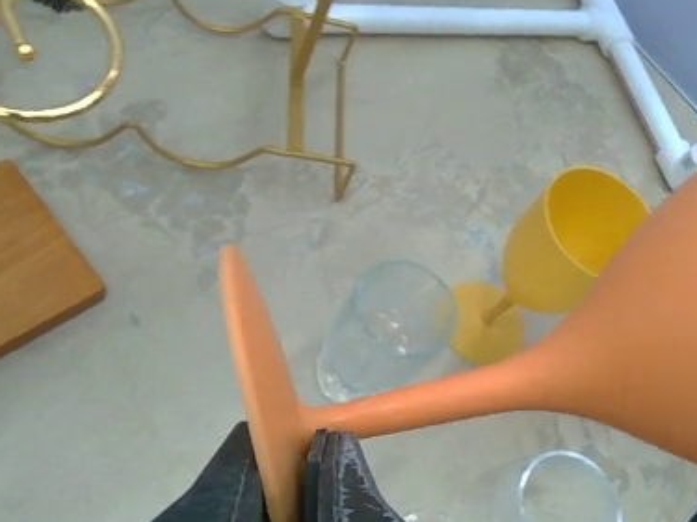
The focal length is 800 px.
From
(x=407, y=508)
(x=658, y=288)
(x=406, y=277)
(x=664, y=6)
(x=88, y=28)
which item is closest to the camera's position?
(x=658, y=288)

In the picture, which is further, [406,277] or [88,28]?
[88,28]

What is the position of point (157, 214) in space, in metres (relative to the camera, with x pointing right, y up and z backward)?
(-0.144, 0.034, -0.604)

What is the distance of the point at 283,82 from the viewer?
2.314 feet

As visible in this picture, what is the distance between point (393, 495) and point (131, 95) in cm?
37.2

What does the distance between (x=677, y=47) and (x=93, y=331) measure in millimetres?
719

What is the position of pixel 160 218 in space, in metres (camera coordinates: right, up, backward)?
(-0.141, 0.031, -0.603)

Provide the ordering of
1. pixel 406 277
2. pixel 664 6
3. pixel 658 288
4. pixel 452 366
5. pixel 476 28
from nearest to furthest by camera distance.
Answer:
pixel 658 288 < pixel 406 277 < pixel 452 366 < pixel 476 28 < pixel 664 6

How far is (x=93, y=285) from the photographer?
1.771 feet

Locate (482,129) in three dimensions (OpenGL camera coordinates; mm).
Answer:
(123, 121, -752)

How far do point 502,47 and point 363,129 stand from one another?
204mm

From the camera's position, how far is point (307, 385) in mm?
576

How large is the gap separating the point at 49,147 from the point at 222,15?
20.8cm

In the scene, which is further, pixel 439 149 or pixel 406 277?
pixel 439 149

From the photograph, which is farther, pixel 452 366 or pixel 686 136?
pixel 686 136

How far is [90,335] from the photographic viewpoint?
0.543 metres

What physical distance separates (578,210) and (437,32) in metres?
0.311

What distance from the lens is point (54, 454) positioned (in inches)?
19.61

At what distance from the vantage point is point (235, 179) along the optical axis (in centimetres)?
64.1

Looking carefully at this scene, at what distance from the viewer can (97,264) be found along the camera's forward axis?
0.569m

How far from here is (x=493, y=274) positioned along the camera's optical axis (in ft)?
2.217

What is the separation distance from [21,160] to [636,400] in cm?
54.2

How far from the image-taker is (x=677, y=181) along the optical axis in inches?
30.79
